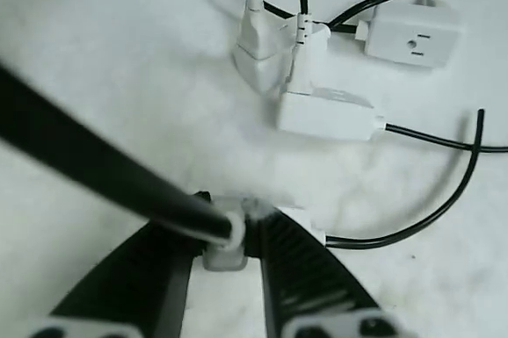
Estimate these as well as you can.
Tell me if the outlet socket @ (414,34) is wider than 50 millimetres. no
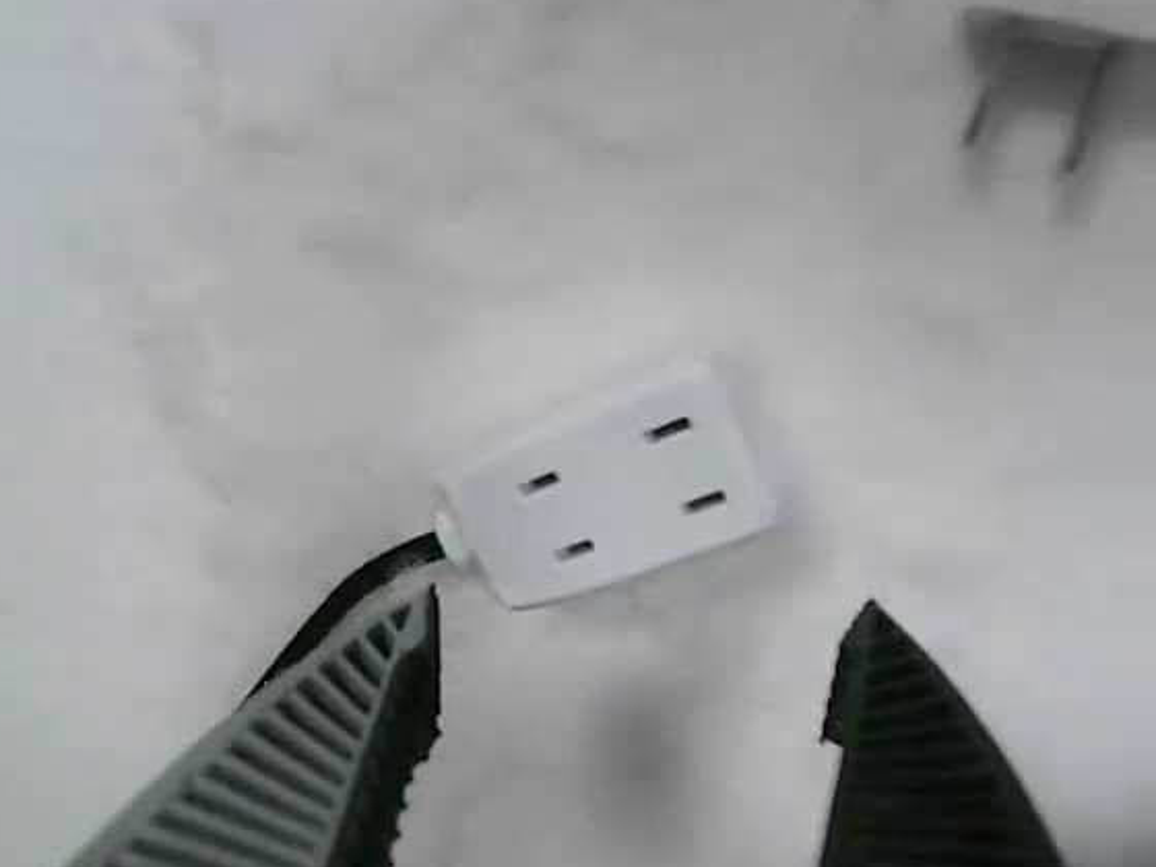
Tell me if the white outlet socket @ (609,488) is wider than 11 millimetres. yes
